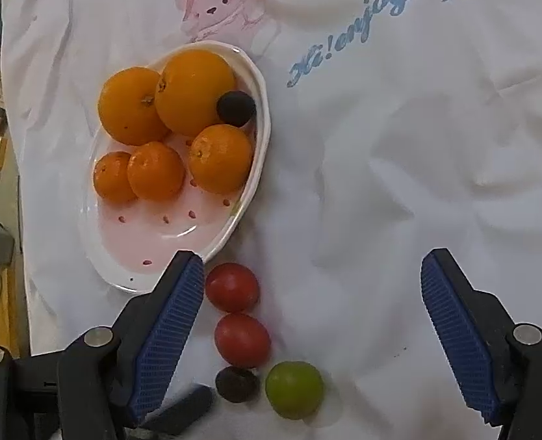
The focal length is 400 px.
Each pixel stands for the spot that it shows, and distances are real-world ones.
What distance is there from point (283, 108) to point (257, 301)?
0.403 feet

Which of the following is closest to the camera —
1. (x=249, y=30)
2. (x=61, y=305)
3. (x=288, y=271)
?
(x=288, y=271)

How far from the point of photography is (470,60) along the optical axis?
7.09 inches

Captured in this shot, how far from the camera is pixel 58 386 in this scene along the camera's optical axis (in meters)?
0.068

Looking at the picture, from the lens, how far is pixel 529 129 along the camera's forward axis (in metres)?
0.161

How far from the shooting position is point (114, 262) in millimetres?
293

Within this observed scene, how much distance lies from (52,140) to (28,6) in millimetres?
257

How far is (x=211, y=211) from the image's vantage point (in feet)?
0.910

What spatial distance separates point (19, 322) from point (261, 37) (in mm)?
1701

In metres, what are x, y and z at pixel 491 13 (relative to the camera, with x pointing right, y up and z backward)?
(0.121, 0.110, -0.174)

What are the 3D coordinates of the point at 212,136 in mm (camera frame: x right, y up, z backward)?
(-37, 51, -247)

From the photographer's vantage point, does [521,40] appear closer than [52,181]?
Yes

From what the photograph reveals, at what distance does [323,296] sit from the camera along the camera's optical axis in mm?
214

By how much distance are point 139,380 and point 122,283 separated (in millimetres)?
213

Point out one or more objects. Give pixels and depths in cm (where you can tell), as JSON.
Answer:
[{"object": "white plate", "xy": [237, 223]}, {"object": "dark plum", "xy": [235, 107], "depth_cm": 24.9}, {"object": "bed sheet", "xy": [522, 112], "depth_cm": 16.3}, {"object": "green fruit", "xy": [294, 388], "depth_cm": 19.3}]

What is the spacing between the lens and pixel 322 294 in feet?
0.706

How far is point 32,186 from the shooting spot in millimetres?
380

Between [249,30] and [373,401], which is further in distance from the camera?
[249,30]
